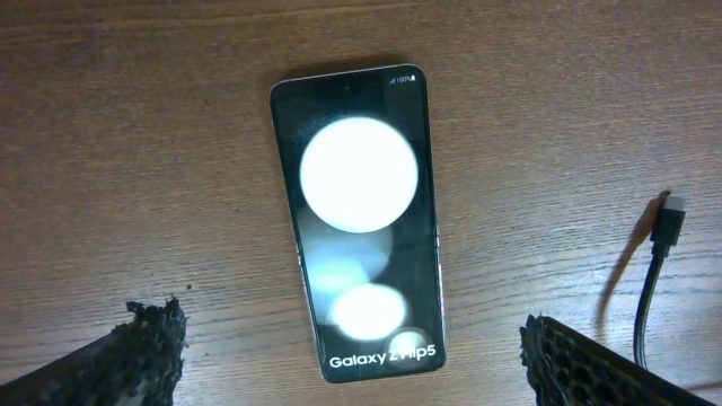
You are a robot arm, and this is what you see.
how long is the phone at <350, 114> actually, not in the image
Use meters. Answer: I'd say 0.167 meters.
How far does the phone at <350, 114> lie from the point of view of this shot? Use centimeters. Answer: 17.3 centimeters from the camera.
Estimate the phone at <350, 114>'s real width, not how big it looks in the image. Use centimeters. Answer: Around 7.3 centimeters across.
